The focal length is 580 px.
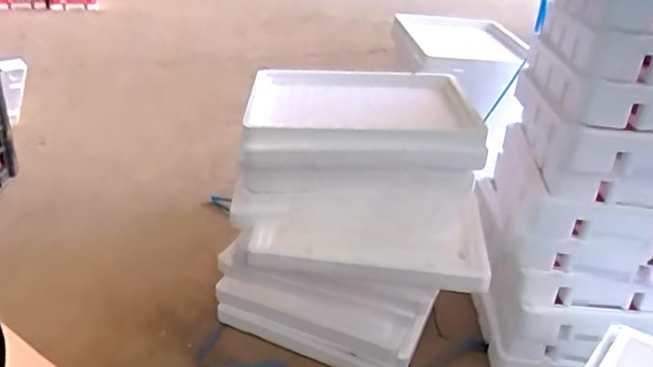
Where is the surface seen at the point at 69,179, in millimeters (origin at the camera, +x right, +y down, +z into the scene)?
(-663, -9, 1493)

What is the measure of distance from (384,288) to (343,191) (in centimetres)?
19.3

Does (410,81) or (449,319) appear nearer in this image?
(410,81)

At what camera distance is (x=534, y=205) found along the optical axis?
0.893m

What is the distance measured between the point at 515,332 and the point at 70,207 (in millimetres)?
1021

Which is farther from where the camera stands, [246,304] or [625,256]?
[246,304]

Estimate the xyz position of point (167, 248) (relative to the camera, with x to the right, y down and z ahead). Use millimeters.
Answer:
(-346, 141, 1260)

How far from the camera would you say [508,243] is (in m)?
0.959

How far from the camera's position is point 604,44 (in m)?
0.724

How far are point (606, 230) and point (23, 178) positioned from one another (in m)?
1.321

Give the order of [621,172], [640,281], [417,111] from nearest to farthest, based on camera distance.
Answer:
[621,172] < [640,281] < [417,111]

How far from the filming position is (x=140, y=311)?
1149 millimetres

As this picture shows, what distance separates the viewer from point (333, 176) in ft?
2.752

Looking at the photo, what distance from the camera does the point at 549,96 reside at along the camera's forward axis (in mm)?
885

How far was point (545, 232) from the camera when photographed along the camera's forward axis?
2.886 ft

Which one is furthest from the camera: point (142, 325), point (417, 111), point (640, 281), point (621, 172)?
point (142, 325)

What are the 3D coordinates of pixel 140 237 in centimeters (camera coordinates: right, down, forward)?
(-41.4, 12.0, 129.3)

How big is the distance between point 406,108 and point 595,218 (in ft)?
1.158

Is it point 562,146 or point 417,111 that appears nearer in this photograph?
point 562,146

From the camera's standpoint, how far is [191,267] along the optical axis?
1.160 metres

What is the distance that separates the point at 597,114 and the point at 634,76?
0.209 feet

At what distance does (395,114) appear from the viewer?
102.0 centimetres

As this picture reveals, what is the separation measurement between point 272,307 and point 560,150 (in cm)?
53.3
